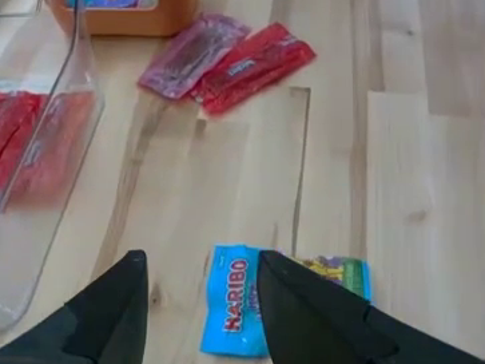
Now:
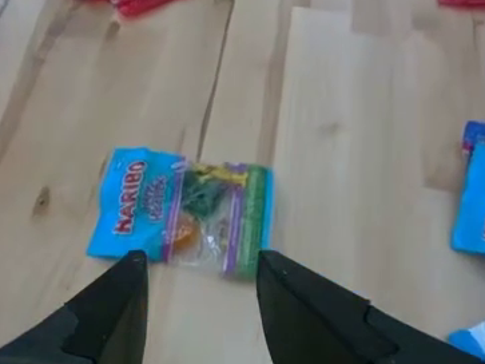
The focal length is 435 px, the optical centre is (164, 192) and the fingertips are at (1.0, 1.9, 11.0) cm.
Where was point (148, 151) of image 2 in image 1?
[247, 248]
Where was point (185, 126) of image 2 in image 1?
[277, 221]
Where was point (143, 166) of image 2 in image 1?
[245, 265]
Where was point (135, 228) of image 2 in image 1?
[244, 326]
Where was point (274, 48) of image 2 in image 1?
[355, 136]
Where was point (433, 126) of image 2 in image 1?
out of view
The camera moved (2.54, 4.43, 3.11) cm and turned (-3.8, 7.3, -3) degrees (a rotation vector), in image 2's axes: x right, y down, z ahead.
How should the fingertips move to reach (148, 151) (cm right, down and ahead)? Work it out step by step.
Same point in image 1: (247, 248)
Lens distortion: small
Without the rotation = (247, 248) rotated by (3.8, -7.3, 3) degrees = (188, 221)
Disparity in y = 221 - 151 = 70 px
Pixels from centre = 221 - 192 = 29 px
Depth = (focal length * move down - pixels from centre * move ahead) / disparity = (435 * 4.43 - 29 * 3.11) / 70 = (1927.05 - 90.19) / 70 = 1836.86 / 70 = 26.2 cm
Right of the camera = (x - centre x) * depth / focal length = (148 - 164) * 26.2 / 435 = -1.0 cm
Down from the camera = (y - centre y) * depth / focal length = (151 - 192) * 26.2 / 435 = -2.5 cm
From the fingertips = (right, down, depth) - fingertips = (-1.0, -2.5, 26.2) - (1.0, 1.9, 11.0) = (-2.0, -4.4, 15.2) cm
Between the fingers? no
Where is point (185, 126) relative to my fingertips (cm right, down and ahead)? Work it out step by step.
Same point in image 1: (277, 221)
Lens distortion: small
Without the rotation = (277, 221) rotated by (3.8, -7.3, 3) degrees = (218, 196)
Disparity in y = 196 - 126 = 70 px
Pixels from centre = 196 - 192 = 4 px
Depth = (focal length * move down - pixels from centre * move ahead) / disparity = (435 * 4.43 - 4 * 3.11) / 70 = (1927.05 - 12.44) / 70 = 1914.61 / 70 = 27.4 cm
Right of the camera = (x - centre x) * depth / focal length = (185 - 164) * 27.4 / 435 = 1.3 cm
Down from the camera = (y - centre y) * depth / focal length = (126 - 192) * 27.4 / 435 = -4.2 cm
From the fingertips = (right, down, depth) - fingertips = (1.3, -4.2, 27.4) - (1.0, 1.9, 11.0) = (0.3, -6.1, 16.4) cm
Between the fingers? no
